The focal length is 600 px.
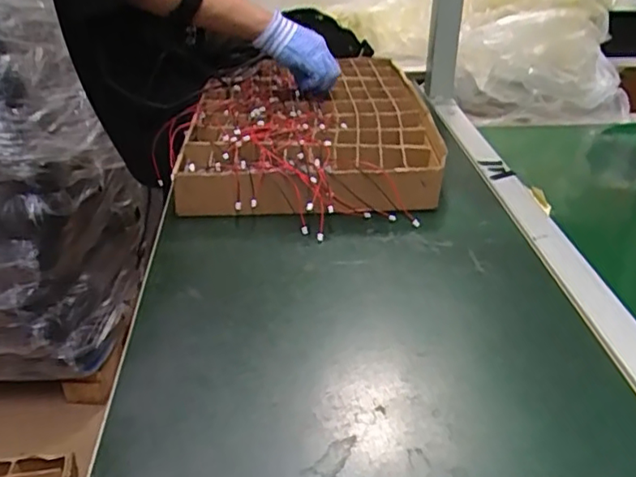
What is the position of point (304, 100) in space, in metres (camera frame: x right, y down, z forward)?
(-0.018, -0.190, 0.817)

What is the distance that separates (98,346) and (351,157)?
0.98m

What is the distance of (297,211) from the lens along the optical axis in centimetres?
65.7

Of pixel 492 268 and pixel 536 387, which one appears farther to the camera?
pixel 492 268

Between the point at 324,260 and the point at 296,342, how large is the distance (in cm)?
12.2

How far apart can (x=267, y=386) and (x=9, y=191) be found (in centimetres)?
97.7

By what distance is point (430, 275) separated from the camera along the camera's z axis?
22.64 inches

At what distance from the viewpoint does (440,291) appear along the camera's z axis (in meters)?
0.55

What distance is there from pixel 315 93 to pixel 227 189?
0.746 feet

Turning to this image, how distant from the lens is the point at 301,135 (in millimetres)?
704

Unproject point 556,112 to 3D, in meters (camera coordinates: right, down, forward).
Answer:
(0.414, -0.219, 1.033)

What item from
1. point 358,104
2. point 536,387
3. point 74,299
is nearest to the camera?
point 536,387

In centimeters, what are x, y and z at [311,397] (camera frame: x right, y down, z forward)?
(-0.5, 11.9, 44.6)

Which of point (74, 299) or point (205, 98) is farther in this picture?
point (74, 299)

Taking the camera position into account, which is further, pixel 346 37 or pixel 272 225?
pixel 346 37

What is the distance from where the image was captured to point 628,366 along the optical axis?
474 mm

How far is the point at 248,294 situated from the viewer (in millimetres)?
555

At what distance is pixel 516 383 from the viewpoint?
1.511 ft

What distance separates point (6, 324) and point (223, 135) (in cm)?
84.1

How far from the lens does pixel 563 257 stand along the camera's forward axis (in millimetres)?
608

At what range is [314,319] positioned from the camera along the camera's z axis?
20.66 inches

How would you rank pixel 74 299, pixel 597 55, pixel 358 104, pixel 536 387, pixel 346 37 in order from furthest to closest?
1. pixel 74 299
2. pixel 346 37
3. pixel 597 55
4. pixel 358 104
5. pixel 536 387

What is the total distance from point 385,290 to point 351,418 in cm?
15.3
